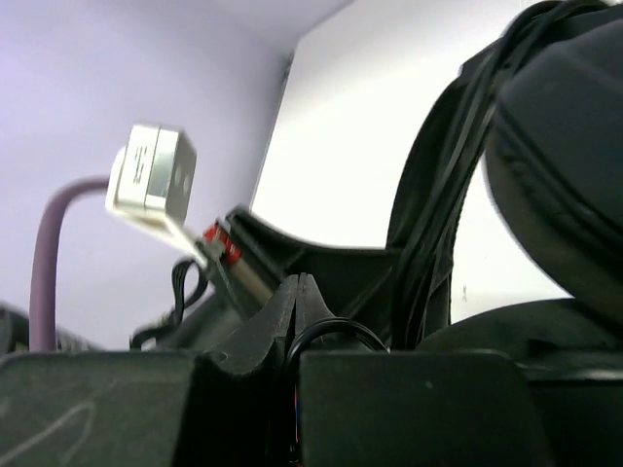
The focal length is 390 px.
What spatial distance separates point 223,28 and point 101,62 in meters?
0.261

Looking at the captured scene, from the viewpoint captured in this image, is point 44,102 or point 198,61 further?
point 198,61

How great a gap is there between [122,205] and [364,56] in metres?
0.525

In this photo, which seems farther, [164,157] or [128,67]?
[128,67]

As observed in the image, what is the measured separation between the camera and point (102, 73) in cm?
62.7

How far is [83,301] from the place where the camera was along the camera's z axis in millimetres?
589

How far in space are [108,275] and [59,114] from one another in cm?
26.0

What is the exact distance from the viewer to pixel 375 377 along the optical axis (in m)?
0.032

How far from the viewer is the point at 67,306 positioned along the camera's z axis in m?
0.576

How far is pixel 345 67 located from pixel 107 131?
1.324 ft

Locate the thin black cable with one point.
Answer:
(336, 326)

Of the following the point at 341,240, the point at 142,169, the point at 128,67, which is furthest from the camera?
the point at 128,67

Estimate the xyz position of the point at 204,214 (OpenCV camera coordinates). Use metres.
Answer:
(-0.205, -0.041, 0.726)

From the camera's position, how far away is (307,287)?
0.131m

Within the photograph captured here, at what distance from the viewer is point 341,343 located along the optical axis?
84 millimetres

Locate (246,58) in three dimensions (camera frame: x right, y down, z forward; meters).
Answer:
(-0.140, -0.374, 0.806)

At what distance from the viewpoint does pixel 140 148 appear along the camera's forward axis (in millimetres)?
179

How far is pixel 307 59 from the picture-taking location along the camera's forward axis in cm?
73.9
